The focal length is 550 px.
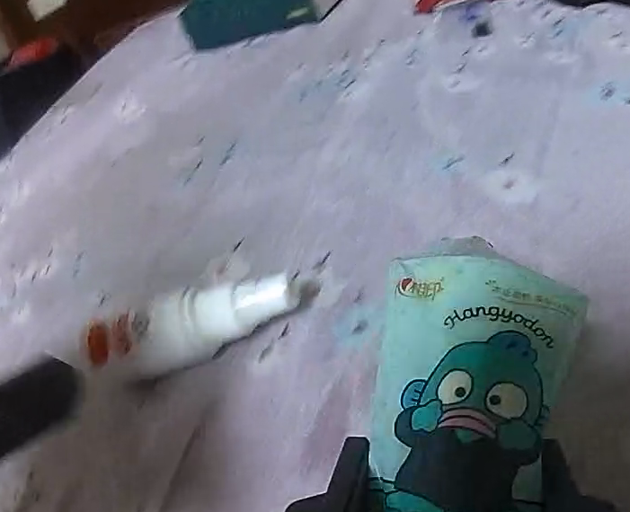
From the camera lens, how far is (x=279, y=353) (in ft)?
0.676

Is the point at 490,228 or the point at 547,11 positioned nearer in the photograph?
the point at 490,228

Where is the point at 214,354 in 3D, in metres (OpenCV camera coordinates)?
(-0.041, 0.038, 0.218)

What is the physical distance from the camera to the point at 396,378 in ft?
0.374

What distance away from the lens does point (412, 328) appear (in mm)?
119

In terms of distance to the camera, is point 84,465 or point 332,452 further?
point 84,465

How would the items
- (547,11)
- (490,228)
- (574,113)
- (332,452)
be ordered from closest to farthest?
(332,452), (490,228), (574,113), (547,11)

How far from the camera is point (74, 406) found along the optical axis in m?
0.144

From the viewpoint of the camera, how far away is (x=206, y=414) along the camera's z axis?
0.201 metres

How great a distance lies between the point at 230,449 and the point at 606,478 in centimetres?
12.4

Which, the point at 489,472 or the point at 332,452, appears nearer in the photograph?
the point at 489,472

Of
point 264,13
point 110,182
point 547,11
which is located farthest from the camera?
point 264,13

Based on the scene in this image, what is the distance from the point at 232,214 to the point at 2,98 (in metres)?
1.071

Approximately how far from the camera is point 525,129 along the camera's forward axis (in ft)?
0.792

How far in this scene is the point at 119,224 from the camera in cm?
33.6

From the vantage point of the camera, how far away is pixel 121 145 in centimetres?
42.7

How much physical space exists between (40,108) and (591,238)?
4.121 feet

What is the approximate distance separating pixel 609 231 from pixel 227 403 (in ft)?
0.510

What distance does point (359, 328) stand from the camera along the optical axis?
199 millimetres

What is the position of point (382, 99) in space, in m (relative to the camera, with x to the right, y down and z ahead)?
(0.036, -0.090, 0.308)

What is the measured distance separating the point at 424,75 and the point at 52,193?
316 millimetres

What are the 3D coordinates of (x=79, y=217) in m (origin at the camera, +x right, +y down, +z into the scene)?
(-0.171, -0.030, 0.372)

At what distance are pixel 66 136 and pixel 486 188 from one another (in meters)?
0.461
